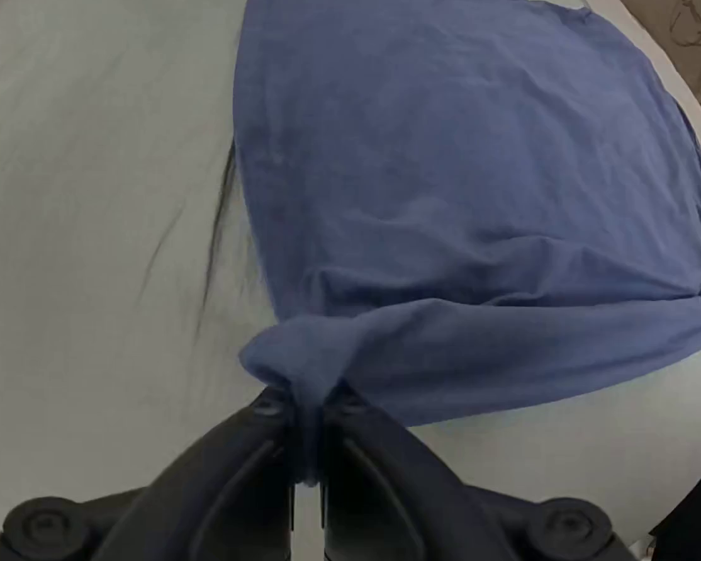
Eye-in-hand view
Need to know the nearer one: the spot at (x=246, y=65) or the spot at (x=581, y=51).
Answer: spot at (x=246, y=65)
Depth-wise, the spot at (x=146, y=429) or the spot at (x=326, y=70): which comes first?
Answer: spot at (x=146, y=429)
Find the real distance, not the image one, between the spot at (x=226, y=64) and the spot at (x=146, y=429). Give it in centimetres.
Answer: 23.5
What's the range from the camera to the spot at (x=126, y=162) (centimetres)?
Answer: 17.4
How far does the camera sit from the spot at (x=41, y=304) (centimetres)?
Answer: 14.2
